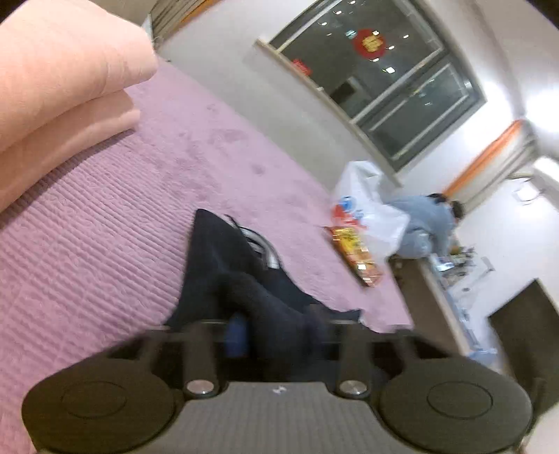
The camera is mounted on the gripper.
### What's the range from the camera to the purple quilted bedspread at column 104, row 223? Tell me briefly.
Maybe 0.273 m.

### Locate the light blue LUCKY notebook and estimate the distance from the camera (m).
There isn't a light blue LUCKY notebook in this view.

### Need to know if the surface at column 464, row 108 is further from the camera than the surface at column 157, row 97.
Yes.

### does the surface at column 93, row 271 sit closer to the lens than the surface at column 80, row 337 does
No.

